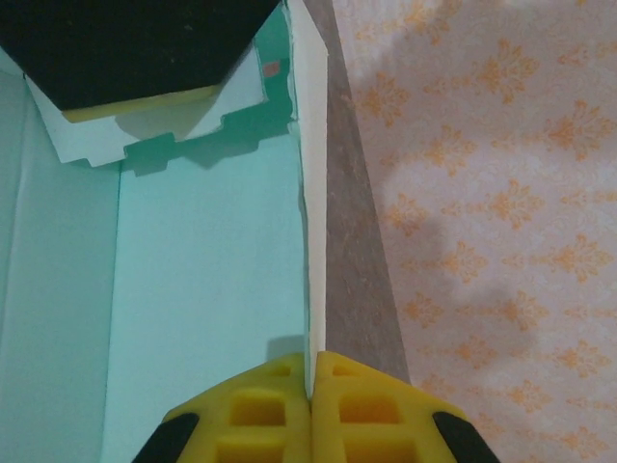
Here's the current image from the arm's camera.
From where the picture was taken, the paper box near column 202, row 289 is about 5.8 inches away.
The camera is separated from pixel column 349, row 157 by 16.3 inches.
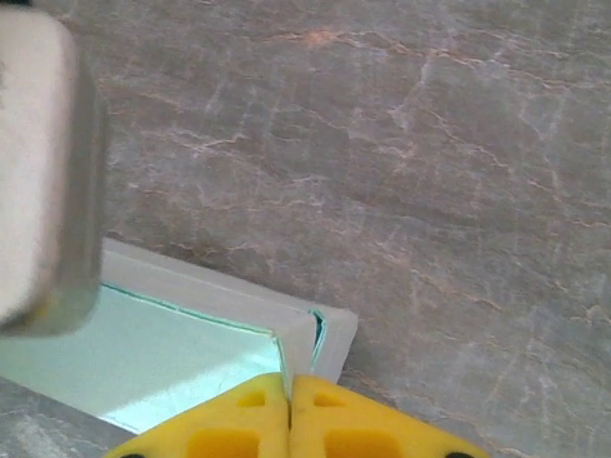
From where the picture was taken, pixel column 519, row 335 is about 8.6 inches away.
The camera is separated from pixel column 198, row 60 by 10.7 inches.
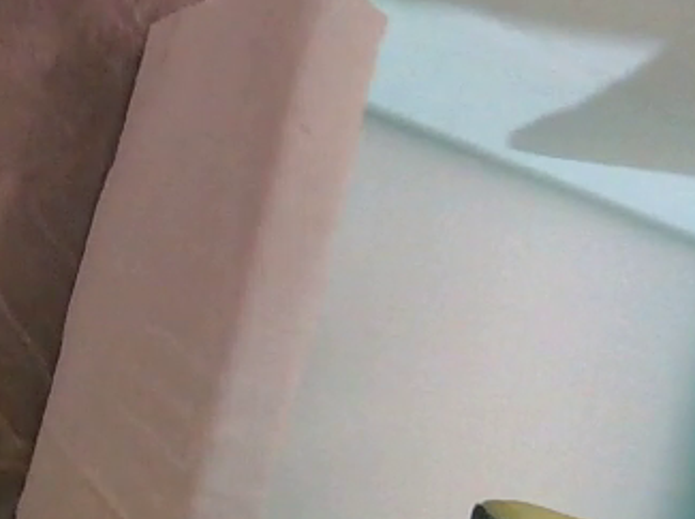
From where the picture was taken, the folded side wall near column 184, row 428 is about 2.6 inches away.
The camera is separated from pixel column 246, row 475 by 2.5 inches.
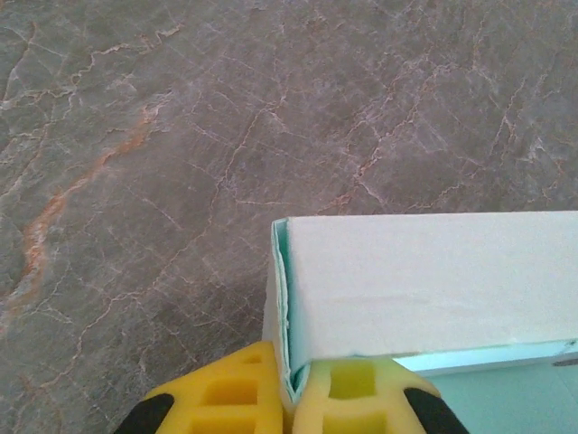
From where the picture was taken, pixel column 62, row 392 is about 5.2 inches away.
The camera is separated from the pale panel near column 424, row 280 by 3.1 inches.
